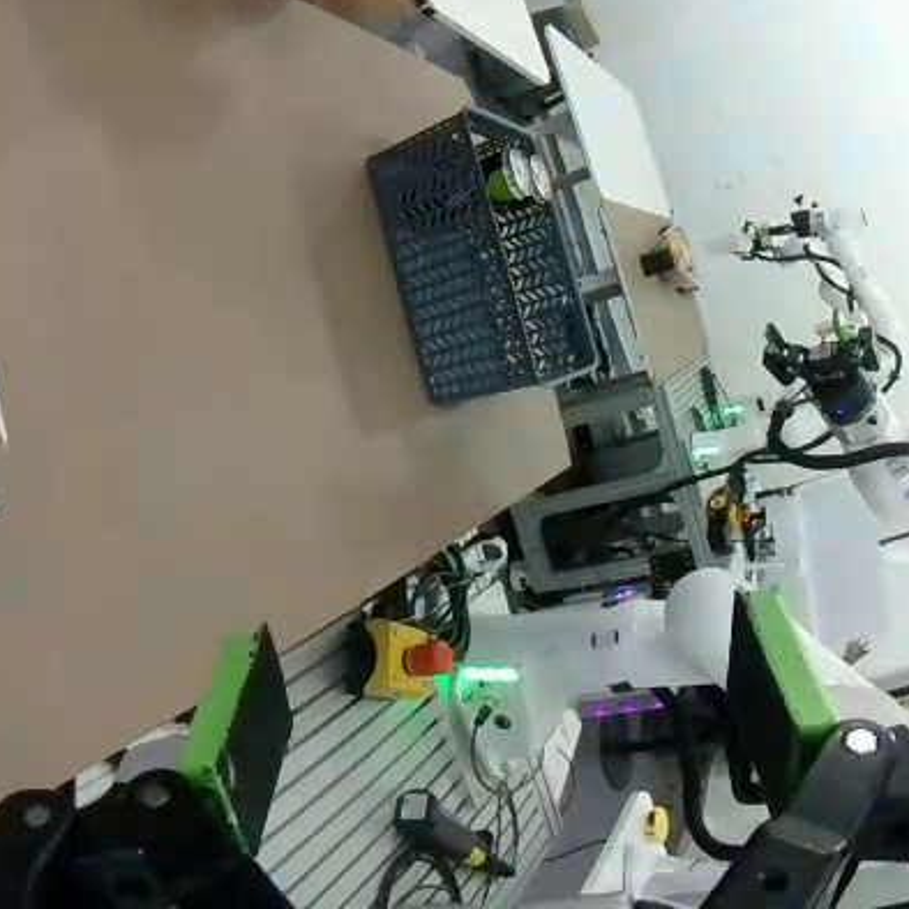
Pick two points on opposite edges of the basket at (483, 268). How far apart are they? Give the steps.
True size: about 28.4 cm
Edges: (441, 124), (517, 388)
Size in pixels = sqrt((517 - 441)^2 + (388 - 124)^2) = 275 px
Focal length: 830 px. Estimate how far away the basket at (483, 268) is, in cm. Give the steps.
Depth = focal length * true size / size in pixels = 830 * 28.4 / 275 = 85.7 cm
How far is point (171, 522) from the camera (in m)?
0.51
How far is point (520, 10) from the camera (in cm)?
163.5
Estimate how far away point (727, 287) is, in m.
4.11
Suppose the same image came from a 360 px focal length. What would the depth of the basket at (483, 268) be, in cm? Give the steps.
Depth = focal length * true size / size in pixels = 360 * 28.4 / 275 = 37.2 cm
